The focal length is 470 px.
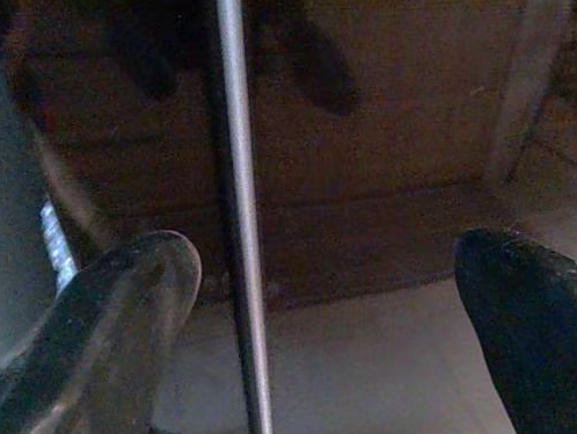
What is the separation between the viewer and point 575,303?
0.214 feet

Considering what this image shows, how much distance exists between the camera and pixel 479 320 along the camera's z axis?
3.53 inches

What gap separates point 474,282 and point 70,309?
71 millimetres

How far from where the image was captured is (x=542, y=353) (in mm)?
69

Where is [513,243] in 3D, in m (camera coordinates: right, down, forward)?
(0.041, 0.005, 0.083)

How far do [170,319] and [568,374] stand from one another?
64mm

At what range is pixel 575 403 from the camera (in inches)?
2.48

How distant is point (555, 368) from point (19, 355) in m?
0.074

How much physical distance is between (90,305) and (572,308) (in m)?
0.068

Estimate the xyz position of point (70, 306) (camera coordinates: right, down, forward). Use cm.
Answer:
(-3.1, 1.3, 6.7)

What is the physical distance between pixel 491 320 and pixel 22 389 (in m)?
0.074

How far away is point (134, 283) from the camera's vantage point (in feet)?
0.241

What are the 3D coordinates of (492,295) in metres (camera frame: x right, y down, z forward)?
(0.037, 0.014, 0.083)

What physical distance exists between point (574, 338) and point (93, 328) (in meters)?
0.066

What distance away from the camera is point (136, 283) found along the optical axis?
7.3 cm

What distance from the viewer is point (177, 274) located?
0.295 feet

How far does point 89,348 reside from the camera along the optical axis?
62 mm

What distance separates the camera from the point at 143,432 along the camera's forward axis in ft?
0.243
